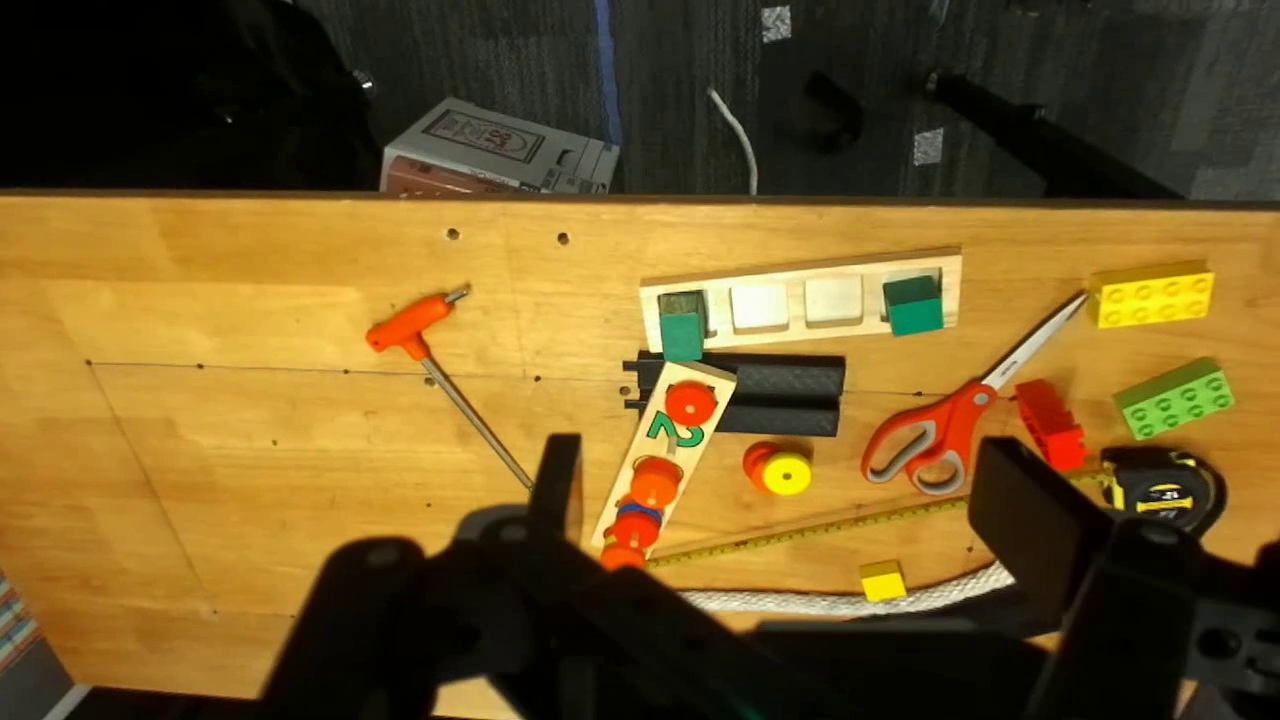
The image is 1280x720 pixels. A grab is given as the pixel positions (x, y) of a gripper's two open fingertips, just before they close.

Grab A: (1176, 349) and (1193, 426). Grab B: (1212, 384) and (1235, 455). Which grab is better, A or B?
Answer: A

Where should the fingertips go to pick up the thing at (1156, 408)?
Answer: [[1174, 351], [1180, 428]]

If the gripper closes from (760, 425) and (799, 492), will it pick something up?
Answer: Yes

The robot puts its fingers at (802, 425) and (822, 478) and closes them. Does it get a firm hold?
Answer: No

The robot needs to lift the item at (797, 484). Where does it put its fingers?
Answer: [[759, 423], [822, 484]]

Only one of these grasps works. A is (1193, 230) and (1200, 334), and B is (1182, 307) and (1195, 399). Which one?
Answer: A

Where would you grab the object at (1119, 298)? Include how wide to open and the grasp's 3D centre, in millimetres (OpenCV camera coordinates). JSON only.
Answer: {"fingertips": [[1128, 335], [1147, 249]], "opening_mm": 63, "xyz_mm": [327, -47, 485]}

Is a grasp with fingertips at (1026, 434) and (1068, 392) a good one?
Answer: Yes

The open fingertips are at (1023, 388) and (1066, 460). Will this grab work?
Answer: Yes

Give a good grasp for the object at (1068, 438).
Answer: [[1018, 435], [1085, 405]]

